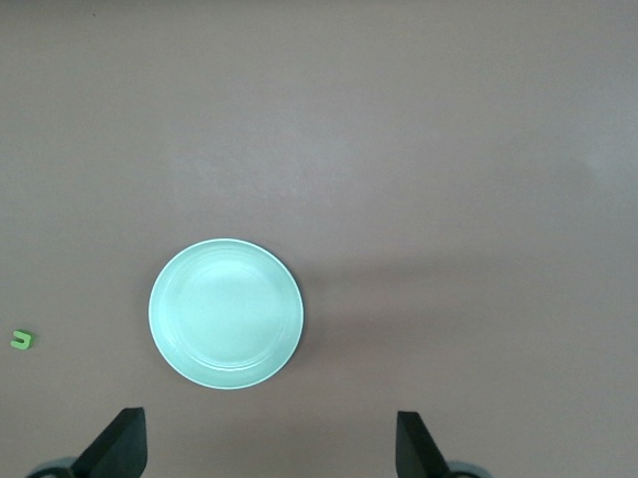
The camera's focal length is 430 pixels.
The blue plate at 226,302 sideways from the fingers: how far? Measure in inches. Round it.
3 left

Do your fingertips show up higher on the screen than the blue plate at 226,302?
no

